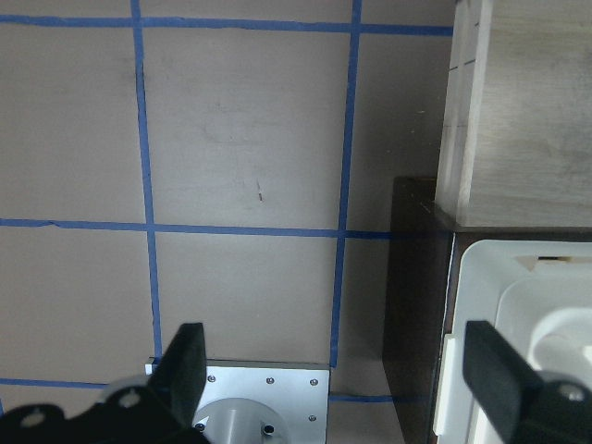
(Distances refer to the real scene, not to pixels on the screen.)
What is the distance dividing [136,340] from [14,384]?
0.642 ft

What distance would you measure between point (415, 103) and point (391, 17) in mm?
96

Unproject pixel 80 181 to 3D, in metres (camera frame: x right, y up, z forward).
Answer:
(-0.270, 0.047, 0.522)

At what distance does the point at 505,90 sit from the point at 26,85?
50.7cm

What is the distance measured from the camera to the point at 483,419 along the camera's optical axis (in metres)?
0.286

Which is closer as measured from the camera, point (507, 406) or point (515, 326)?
point (507, 406)

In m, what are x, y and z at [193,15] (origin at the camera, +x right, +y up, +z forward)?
(-0.119, 0.223, 0.469)

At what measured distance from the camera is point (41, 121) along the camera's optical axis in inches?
19.78

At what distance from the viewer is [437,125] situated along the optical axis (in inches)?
19.68

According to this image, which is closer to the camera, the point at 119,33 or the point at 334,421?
the point at 119,33

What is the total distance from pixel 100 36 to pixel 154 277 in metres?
0.289

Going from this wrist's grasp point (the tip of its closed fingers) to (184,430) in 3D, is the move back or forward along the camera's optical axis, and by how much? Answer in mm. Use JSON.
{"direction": "back", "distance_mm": 78}

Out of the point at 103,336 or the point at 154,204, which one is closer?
the point at 154,204

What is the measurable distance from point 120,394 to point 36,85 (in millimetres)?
511

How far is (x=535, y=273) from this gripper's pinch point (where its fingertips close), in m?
0.164

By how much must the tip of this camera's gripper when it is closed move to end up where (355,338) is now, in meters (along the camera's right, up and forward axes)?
(0.058, -0.119, 0.419)

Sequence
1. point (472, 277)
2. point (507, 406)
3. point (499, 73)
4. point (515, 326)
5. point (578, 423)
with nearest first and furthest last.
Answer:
point (578, 423) < point (507, 406) < point (515, 326) < point (472, 277) < point (499, 73)

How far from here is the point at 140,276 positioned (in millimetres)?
556

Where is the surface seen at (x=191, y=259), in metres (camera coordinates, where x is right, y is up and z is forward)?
(-0.142, -0.049, 0.549)

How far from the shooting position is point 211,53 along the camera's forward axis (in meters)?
0.480

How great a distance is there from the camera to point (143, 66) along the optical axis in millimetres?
484

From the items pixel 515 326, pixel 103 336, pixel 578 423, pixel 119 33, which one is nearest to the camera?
pixel 578 423

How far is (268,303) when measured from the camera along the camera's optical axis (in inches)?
22.25

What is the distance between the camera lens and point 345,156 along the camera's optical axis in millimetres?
511

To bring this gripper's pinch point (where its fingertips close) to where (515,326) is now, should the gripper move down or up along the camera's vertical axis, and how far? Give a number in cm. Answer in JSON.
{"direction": "down", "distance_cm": 2.0}

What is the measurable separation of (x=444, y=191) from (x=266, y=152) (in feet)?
0.721

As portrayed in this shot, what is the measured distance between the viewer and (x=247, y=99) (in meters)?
0.493
